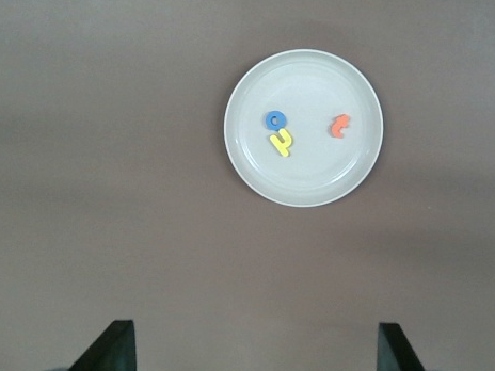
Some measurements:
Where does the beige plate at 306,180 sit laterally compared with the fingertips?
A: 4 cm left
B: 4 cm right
B: 4 cm right
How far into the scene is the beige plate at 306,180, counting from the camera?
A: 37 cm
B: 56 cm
B: 56 cm
